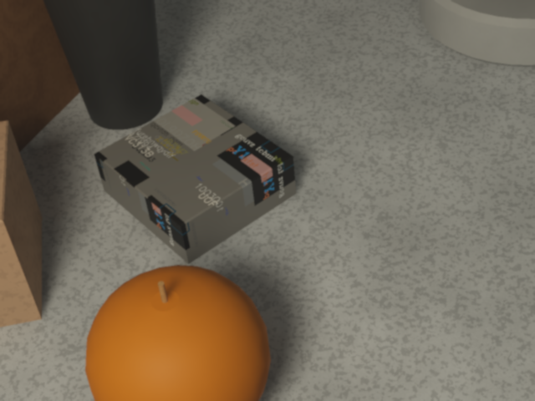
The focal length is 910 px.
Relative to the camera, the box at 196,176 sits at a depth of 19.0 inches.
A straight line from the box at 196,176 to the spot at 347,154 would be 3.8 inches long.
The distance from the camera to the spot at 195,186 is 18.8 inches.
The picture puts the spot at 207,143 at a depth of 19.8 inches.
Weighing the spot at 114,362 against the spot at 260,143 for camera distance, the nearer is the spot at 114,362.
